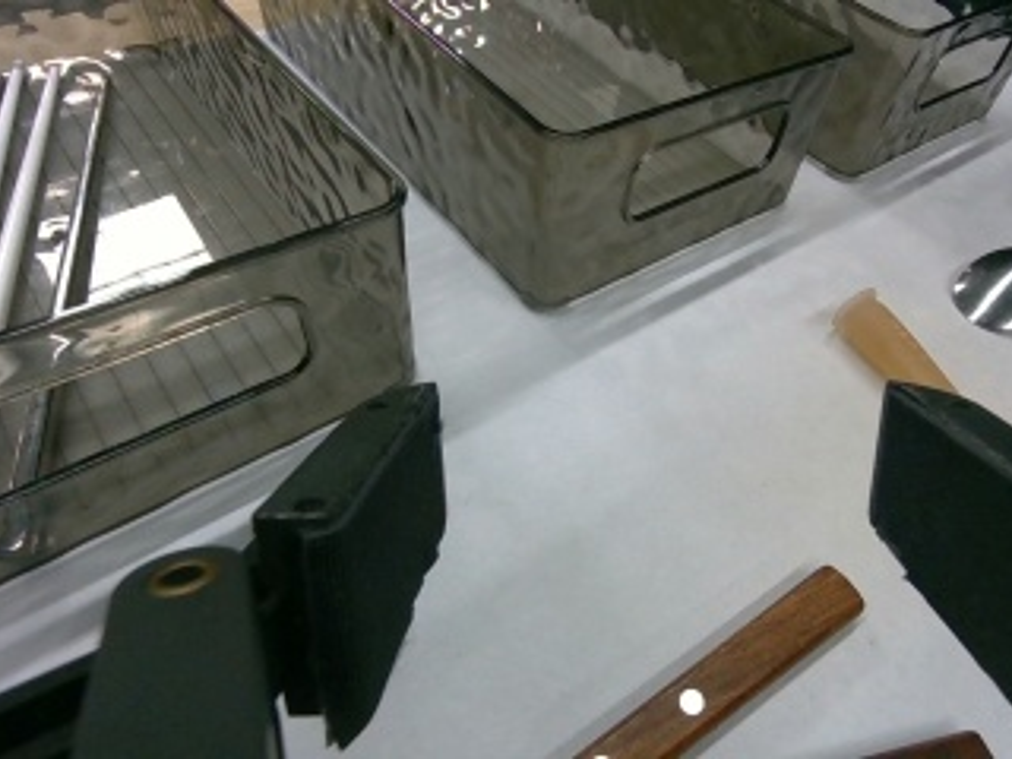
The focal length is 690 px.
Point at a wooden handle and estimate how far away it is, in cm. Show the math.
Location: (738, 672)
Edge pixels: (707, 658), (741, 703)
Apparent size = sqrt((741 - 707)**2 + (703 - 658)**2) = 56 px
Real size ~ 1.4 cm
Distance from the camera = focal length * real size / apparent size = 690 * 1.4 / 56 = 17.2 cm
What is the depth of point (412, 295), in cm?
25.9
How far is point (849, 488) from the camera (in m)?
0.230
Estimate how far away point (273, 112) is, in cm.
23.2
